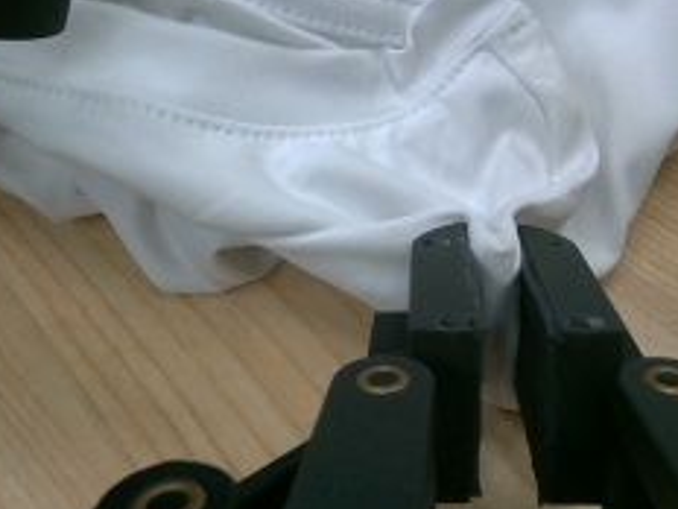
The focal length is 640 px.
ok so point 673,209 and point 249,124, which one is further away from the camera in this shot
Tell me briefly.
point 673,209
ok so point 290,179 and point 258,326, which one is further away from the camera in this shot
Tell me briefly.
point 258,326
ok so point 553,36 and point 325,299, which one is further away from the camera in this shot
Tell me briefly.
point 325,299
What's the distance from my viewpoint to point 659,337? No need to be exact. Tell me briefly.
Approximately 11 cm.
